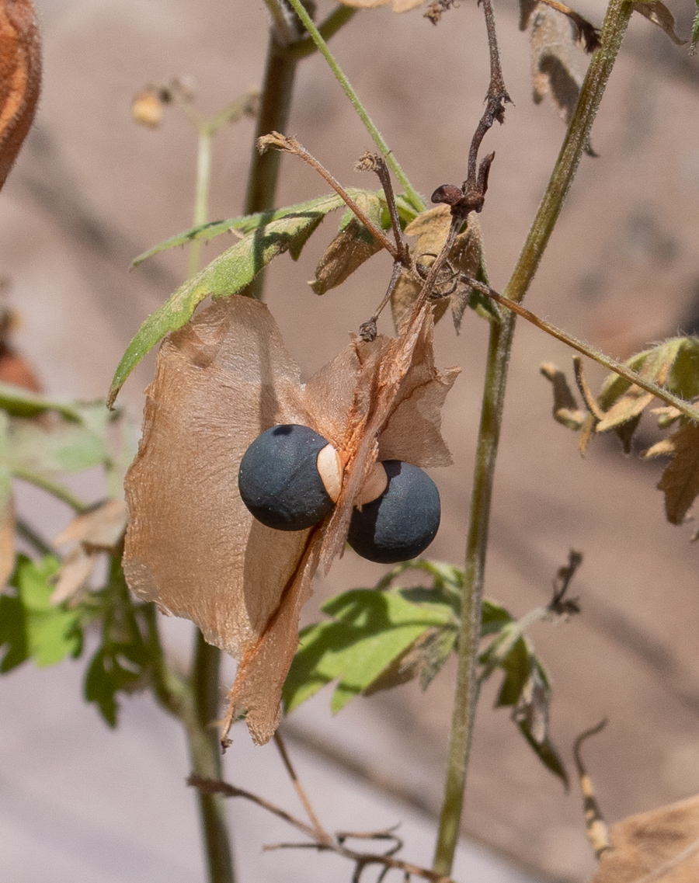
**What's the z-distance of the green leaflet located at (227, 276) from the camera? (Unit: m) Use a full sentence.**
Along the camera's viewing axis, the green leaflet located at (227, 276) is 0.070m out.

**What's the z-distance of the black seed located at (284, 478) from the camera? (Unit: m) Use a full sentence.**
Along the camera's viewing axis, the black seed located at (284, 478) is 0.066m out.

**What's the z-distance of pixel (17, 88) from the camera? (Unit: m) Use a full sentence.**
Along the camera's viewing axis, pixel (17, 88) is 0.076m out.

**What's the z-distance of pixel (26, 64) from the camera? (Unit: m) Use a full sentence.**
Along the camera's viewing axis, pixel (26, 64) is 0.076m out.

